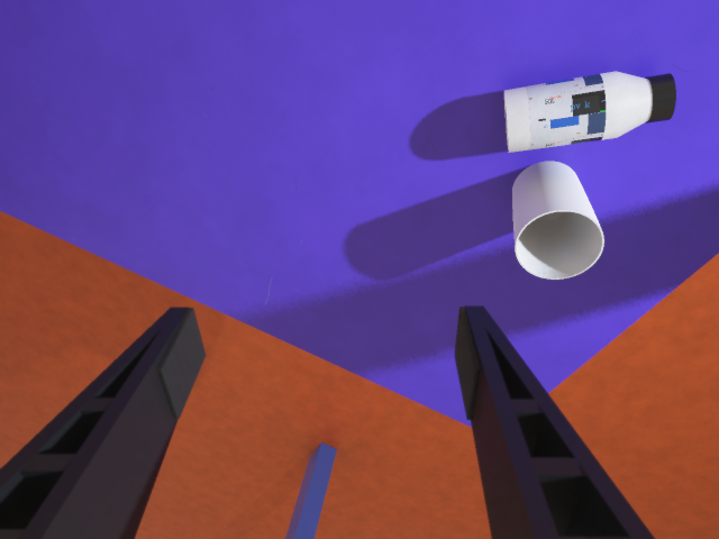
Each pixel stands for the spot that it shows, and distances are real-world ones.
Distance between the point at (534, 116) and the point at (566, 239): 106 mm
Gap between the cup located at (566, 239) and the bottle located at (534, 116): 22 mm
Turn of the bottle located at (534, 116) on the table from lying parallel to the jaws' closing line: 12°
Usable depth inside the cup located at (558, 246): 77 mm
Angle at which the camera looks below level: 52°
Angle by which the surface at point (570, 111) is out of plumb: 69°
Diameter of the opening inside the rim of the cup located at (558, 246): 55 mm
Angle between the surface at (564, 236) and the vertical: 2°
